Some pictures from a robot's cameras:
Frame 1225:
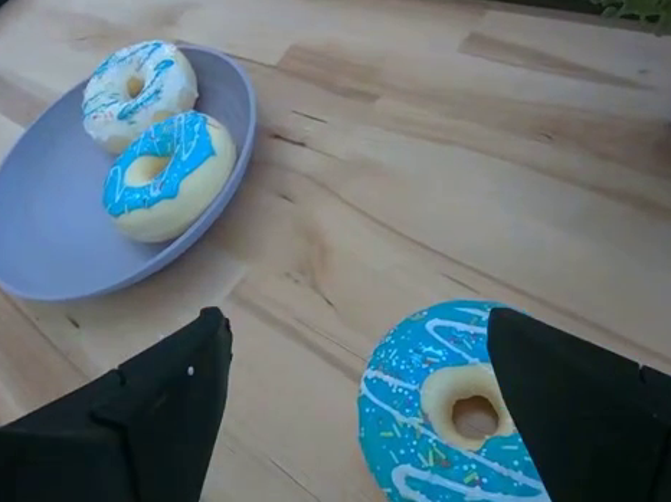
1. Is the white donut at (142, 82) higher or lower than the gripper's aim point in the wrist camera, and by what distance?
Up 5.0 centimeters
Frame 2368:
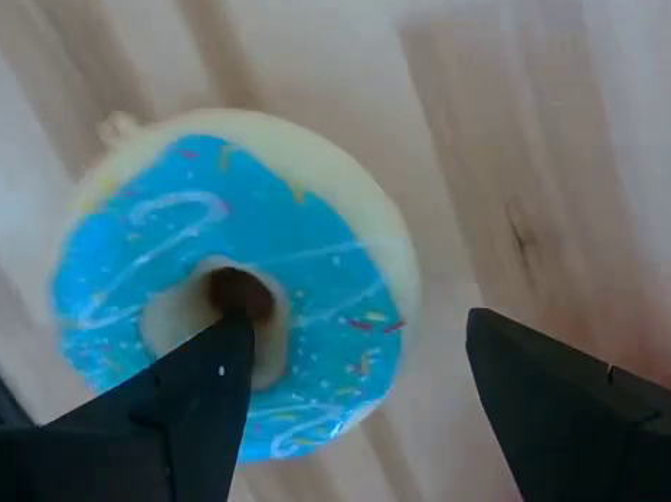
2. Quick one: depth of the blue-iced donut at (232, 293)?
10.1 centimeters
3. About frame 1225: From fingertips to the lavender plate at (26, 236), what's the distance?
27.4 centimeters
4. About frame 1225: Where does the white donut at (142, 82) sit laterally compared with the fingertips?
Left 12.4 centimeters
